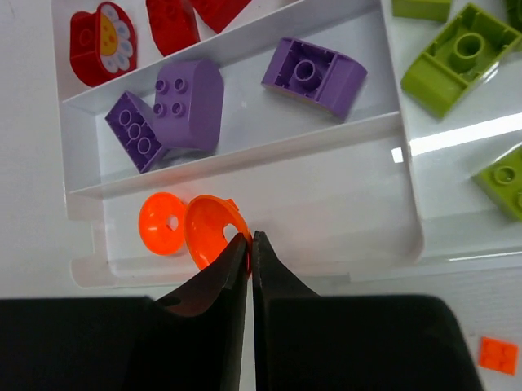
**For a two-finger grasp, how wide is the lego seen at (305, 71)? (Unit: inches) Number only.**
1.3

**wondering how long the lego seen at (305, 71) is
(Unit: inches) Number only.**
2.3

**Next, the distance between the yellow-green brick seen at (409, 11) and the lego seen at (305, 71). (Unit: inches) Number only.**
2.7

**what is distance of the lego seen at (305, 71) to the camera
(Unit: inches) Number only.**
7.9

